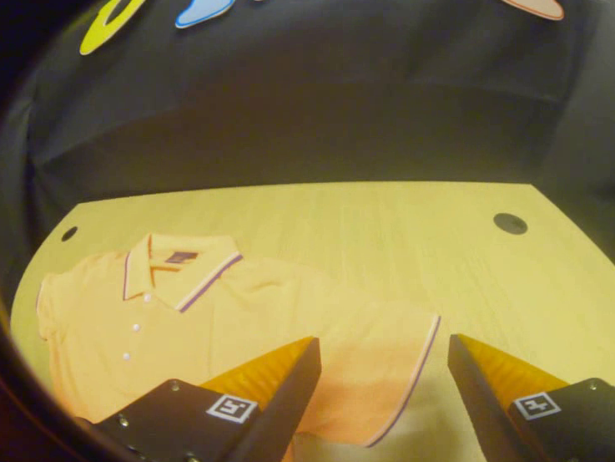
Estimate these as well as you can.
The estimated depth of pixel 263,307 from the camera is 24 cm.
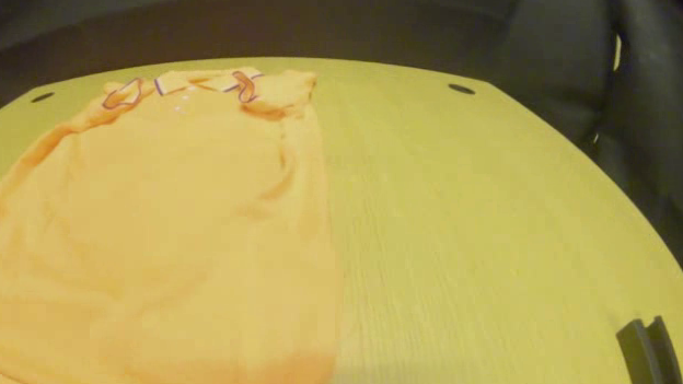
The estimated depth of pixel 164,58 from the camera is 66 cm.
